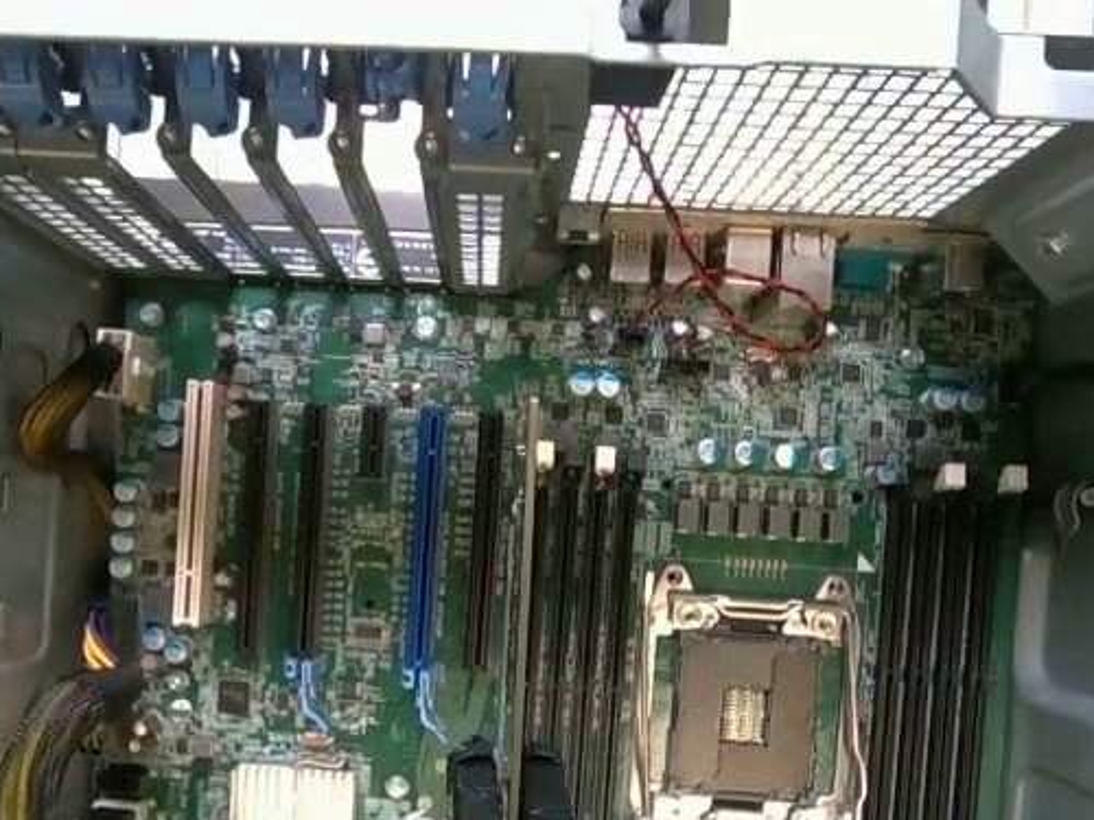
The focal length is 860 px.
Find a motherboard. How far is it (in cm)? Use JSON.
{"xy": [373, 482], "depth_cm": 30.9}
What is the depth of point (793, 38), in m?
0.153
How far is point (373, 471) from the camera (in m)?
0.301
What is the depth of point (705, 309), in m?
0.302
